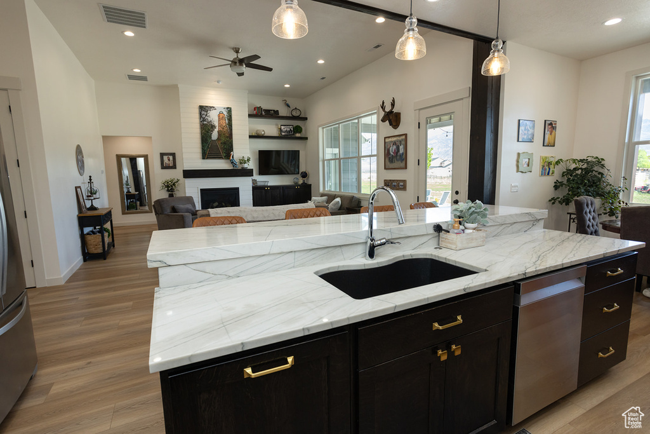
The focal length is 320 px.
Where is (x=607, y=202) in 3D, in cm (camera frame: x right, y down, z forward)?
(386, -20, 434)

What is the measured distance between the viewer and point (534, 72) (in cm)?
418

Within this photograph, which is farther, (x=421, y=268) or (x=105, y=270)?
(x=105, y=270)

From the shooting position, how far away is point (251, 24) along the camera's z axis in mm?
4137

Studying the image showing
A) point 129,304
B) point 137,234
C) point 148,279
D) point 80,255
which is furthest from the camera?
point 137,234

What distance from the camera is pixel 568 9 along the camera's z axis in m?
3.10

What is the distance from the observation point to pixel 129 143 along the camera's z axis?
8.09m

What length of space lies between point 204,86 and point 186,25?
3170mm

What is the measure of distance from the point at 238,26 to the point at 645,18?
14.9ft

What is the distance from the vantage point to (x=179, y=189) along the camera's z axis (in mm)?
7766

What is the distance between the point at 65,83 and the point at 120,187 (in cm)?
390

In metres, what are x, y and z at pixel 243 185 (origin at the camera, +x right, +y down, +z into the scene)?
(-2.00, -0.78, 7.78)

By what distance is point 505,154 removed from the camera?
13.3 feet

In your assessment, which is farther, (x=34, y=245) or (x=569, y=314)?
(x=34, y=245)

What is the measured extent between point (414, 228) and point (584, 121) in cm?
446

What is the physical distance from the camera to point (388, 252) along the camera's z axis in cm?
178

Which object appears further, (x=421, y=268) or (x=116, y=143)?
(x=116, y=143)

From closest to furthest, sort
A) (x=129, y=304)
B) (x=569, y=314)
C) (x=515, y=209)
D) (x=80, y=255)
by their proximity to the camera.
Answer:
(x=569, y=314), (x=515, y=209), (x=129, y=304), (x=80, y=255)

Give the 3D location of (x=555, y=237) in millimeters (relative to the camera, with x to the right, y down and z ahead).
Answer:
(1587, 140, 2188)

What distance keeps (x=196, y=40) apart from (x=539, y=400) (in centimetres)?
553

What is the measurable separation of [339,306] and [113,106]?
8.26m

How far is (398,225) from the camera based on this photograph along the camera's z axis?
185cm

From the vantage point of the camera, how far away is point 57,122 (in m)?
4.07
